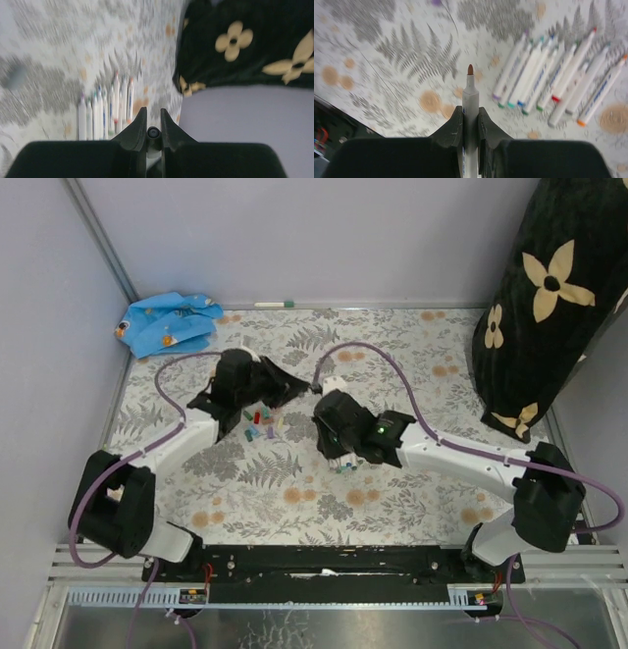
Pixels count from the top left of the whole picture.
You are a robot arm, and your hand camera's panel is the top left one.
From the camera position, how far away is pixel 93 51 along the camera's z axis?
27.7 cm

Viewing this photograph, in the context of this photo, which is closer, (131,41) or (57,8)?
(57,8)

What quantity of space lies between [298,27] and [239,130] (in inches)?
17.80

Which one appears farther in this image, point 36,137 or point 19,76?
point 36,137

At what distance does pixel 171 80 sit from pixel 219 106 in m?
0.29

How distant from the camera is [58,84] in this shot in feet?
0.77

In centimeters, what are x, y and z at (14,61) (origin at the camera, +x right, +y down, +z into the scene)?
(-16.8, -3.3, 18.4)

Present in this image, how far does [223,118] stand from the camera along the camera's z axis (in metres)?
0.74

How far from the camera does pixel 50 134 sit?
0.24 m

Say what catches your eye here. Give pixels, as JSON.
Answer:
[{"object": "small dark pen cap", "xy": [154, 132]}]

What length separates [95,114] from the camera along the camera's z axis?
0.29 metres

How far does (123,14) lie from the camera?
323 millimetres

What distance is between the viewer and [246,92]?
2.226 ft

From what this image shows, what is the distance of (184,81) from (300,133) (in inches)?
19.31

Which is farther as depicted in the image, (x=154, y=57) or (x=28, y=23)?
(x=154, y=57)

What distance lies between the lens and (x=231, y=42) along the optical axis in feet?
1.64

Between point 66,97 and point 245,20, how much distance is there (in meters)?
0.53

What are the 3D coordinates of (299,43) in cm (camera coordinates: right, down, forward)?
(38.7, -12.8, 42.9)
